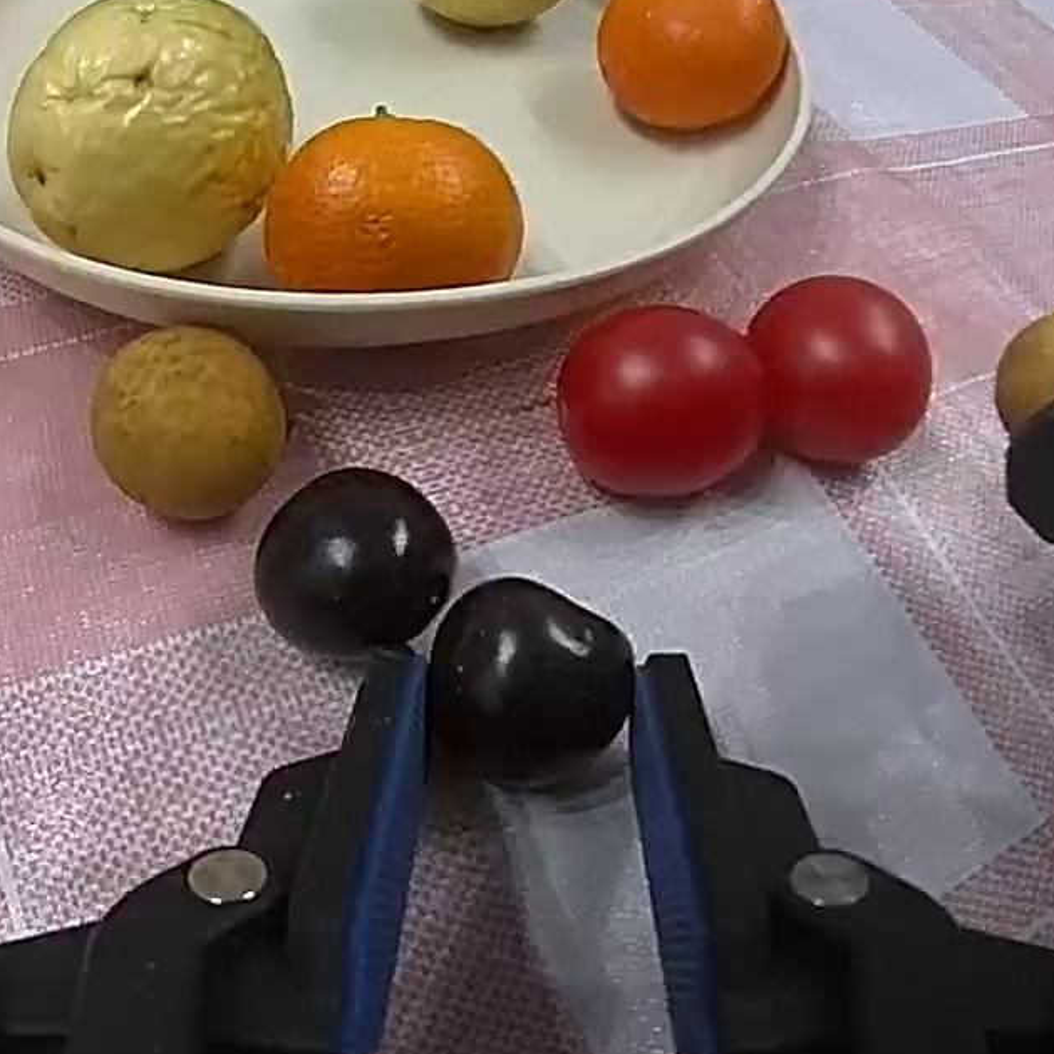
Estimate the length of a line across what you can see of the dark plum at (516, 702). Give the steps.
Real span ≈ 2.4 cm
Edge pixels: (478, 774), (572, 602)
Span in the image = √((572 - 478)² + (774 - 602)²) = 196 px
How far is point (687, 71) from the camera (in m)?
0.20
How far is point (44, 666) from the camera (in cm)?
12.9
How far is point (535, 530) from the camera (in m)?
0.16
